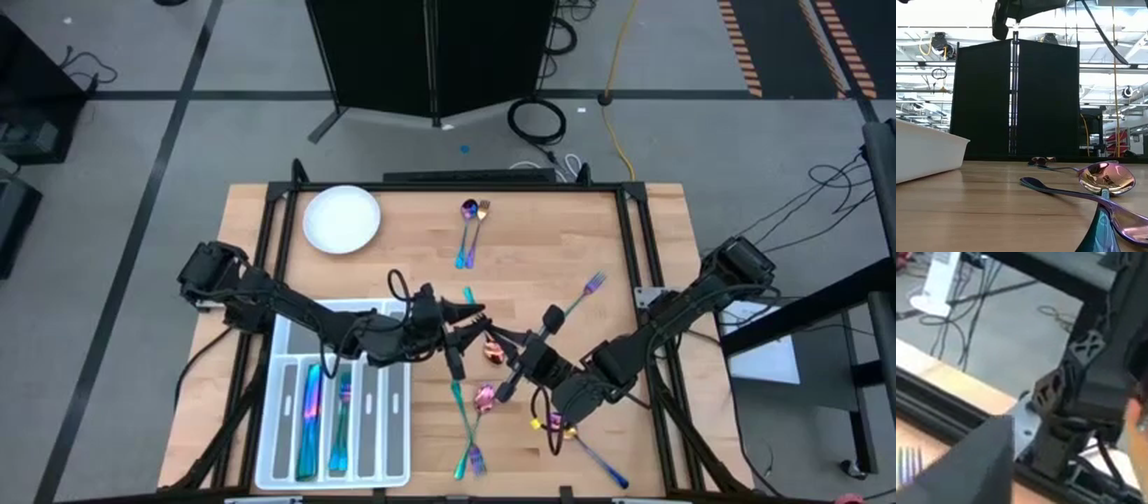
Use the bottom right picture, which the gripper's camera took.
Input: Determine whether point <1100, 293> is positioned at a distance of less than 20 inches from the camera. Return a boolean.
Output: false
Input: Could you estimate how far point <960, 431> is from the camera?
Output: roughly 581 millimeters
